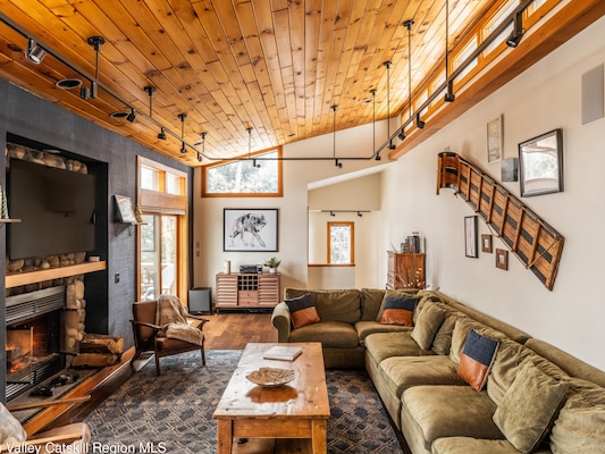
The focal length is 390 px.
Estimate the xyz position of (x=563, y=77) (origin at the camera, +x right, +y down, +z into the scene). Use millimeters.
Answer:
(1888, -1079, 2768)

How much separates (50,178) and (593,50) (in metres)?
4.65

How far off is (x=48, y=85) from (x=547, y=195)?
13.7ft

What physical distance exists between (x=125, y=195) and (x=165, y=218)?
193cm

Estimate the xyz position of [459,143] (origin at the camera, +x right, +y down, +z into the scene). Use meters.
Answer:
(1.93, -1.03, 4.76)

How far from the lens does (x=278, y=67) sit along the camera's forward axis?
4.01 meters

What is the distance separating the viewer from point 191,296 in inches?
304

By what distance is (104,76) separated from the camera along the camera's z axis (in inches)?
133

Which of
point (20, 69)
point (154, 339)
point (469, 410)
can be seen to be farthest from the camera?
point (154, 339)

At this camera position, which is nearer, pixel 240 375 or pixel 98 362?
pixel 240 375

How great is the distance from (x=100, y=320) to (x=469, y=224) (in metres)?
4.53

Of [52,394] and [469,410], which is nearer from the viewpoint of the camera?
[469,410]

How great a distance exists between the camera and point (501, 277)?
146 inches

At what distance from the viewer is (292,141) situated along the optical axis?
8.01 meters

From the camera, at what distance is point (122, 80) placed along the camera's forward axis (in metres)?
3.52

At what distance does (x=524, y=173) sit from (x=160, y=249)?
5735 mm

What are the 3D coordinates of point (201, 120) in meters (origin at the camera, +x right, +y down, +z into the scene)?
(-1.31, -1.38, 5.15)

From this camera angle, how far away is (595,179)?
2464 millimetres

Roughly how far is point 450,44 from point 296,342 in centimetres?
384

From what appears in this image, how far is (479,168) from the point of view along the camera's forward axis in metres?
4.21

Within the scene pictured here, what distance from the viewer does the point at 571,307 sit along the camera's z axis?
8.87 feet

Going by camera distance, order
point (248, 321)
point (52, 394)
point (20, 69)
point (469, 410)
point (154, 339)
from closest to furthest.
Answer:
point (469, 410) → point (20, 69) → point (52, 394) → point (154, 339) → point (248, 321)

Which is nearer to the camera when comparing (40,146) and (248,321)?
(40,146)
